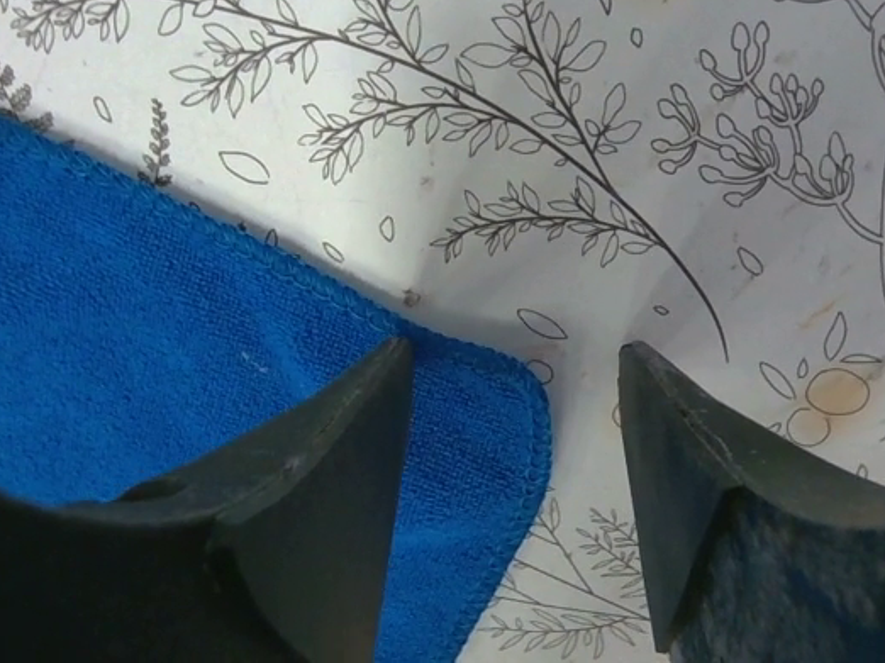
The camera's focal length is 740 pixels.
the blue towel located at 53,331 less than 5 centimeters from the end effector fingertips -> no
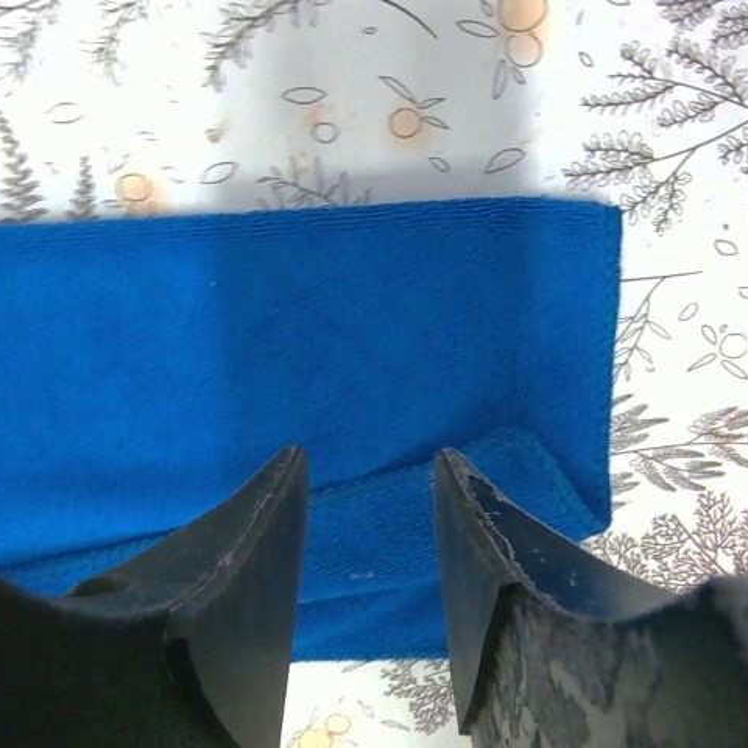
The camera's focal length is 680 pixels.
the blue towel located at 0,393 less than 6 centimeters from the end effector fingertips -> no
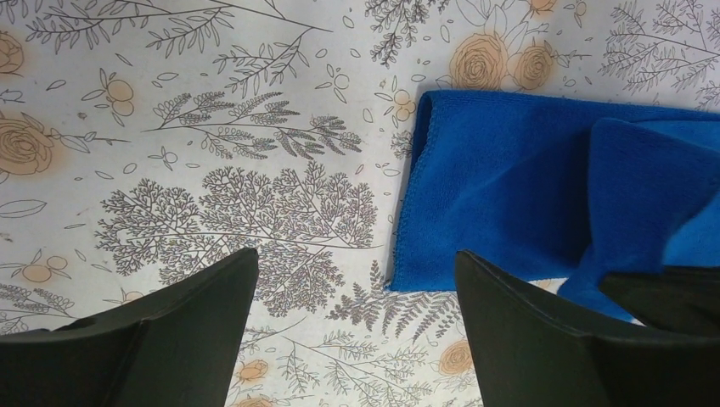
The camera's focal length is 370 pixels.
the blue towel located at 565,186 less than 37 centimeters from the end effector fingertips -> yes
